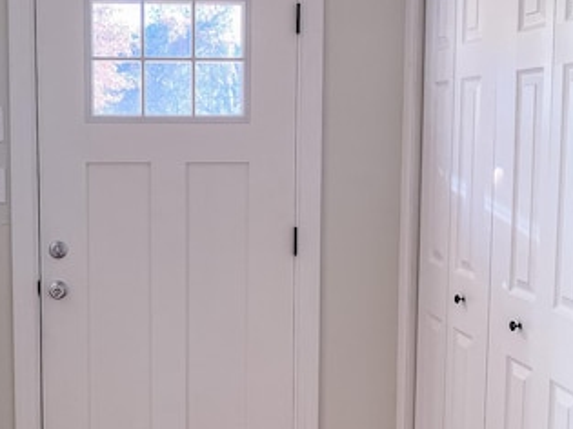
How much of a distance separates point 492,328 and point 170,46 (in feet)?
4.52

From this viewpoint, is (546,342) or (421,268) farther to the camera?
(421,268)

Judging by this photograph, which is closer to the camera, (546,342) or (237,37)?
(546,342)

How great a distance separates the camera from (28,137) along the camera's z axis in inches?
99.7

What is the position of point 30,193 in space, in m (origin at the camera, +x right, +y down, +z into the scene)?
(-0.88, -0.07, 2.55)

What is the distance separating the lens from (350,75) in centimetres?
275

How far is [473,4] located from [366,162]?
658 millimetres

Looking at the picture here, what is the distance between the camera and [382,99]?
2.78 meters

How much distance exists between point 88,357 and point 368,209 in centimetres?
112

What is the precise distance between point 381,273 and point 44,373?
125cm

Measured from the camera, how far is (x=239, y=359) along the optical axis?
2748mm

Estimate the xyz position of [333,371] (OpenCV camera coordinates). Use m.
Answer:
(0.17, 0.57, 2.81)

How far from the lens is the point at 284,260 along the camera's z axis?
2.75 meters

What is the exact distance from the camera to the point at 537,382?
2.03 metres

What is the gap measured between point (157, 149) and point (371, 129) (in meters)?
0.76

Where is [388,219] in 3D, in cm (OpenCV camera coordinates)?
(36, 2, 281)

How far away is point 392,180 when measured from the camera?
9.18 ft

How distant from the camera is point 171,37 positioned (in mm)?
2626

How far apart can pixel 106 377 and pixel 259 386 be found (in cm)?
55

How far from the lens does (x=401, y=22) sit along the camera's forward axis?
277 centimetres
